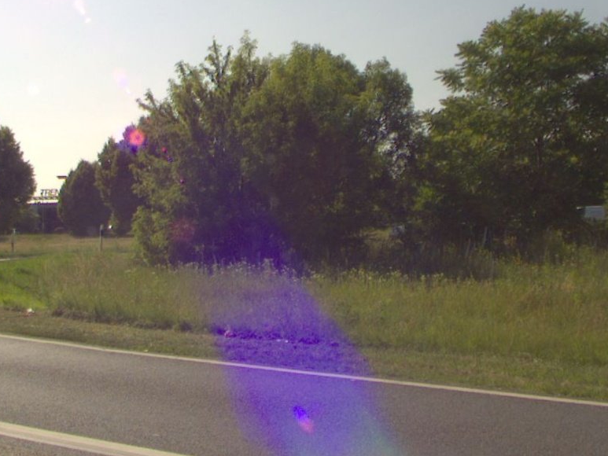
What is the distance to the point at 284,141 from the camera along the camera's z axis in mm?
24344

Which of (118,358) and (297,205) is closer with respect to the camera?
(118,358)

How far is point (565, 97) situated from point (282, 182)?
11.5m

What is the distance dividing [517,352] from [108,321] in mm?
6559

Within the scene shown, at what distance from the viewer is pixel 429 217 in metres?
32.1

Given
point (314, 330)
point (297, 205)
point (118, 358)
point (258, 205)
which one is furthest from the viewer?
point (297, 205)

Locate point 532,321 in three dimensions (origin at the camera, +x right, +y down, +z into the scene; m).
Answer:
(3.15, 1.25, 11.31)

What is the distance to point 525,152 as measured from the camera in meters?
30.5

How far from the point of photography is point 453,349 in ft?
33.7

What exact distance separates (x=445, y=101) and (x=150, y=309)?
79.5 feet

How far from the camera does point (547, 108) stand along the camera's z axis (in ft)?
95.3

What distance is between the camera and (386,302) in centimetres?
1317

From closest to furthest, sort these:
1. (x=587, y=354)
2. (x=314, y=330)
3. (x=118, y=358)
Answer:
(x=118, y=358), (x=587, y=354), (x=314, y=330)

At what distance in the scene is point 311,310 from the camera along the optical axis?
12.6m

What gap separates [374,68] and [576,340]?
2193 cm

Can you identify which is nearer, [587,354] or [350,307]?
[587,354]

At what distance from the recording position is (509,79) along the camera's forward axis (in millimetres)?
31048

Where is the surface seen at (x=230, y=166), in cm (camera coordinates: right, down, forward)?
(-231, -185, 2402)

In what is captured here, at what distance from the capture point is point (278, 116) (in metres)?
22.8

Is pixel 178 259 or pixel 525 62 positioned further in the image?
pixel 525 62

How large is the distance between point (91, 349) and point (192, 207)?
12764 mm

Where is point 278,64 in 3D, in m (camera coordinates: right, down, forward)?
(-0.81, -4.64, 22.97)

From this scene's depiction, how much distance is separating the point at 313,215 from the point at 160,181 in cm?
558
